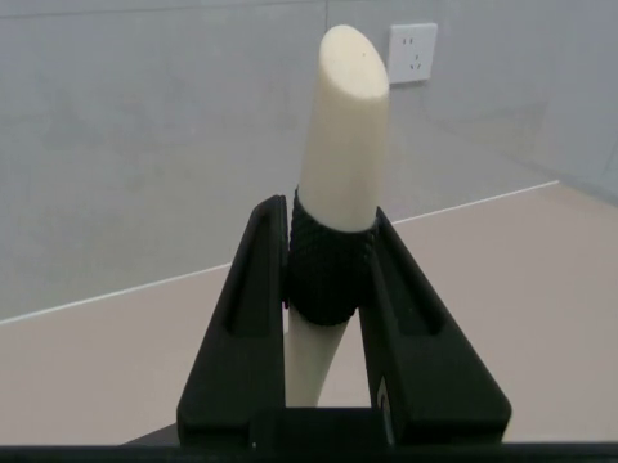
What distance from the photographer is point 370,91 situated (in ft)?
0.272

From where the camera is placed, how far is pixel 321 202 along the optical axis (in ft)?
0.300

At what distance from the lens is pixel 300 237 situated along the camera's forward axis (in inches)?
3.82

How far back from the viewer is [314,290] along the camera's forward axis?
3.89 inches
